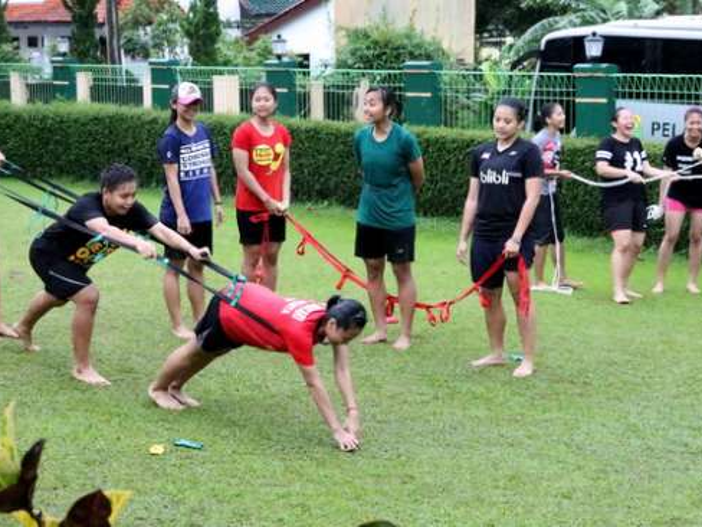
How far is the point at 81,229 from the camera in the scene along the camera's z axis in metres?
6.75

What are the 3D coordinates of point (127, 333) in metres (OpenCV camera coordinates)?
(-1.57, 0.49, 8.71)

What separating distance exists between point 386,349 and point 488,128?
25.7 feet

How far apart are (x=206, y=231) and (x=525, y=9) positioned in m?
31.0

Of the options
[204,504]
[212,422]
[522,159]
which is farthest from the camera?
[522,159]

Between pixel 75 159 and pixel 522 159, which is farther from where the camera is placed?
pixel 75 159

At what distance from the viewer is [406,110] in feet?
55.2

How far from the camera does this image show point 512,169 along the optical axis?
7.83 m

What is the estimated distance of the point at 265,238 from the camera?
8.85 m

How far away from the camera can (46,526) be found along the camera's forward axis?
2233 mm

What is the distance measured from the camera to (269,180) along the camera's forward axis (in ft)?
29.0

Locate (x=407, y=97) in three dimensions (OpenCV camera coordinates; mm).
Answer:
(758, -2219, 16743)

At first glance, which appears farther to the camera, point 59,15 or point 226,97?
point 59,15

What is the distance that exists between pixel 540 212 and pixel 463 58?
73.4 feet

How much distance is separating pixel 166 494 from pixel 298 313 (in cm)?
119

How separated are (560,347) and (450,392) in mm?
1510

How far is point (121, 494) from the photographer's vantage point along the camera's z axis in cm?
247

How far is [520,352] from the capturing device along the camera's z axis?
8.53 metres

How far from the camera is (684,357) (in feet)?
27.4

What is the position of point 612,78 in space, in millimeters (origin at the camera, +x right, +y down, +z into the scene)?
(3046, -2159, 14726)

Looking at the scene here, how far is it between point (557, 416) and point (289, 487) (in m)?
1.91

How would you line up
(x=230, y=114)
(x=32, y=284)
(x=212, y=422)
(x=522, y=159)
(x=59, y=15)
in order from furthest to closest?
(x=59, y=15)
(x=230, y=114)
(x=32, y=284)
(x=522, y=159)
(x=212, y=422)

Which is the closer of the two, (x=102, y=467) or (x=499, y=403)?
(x=102, y=467)
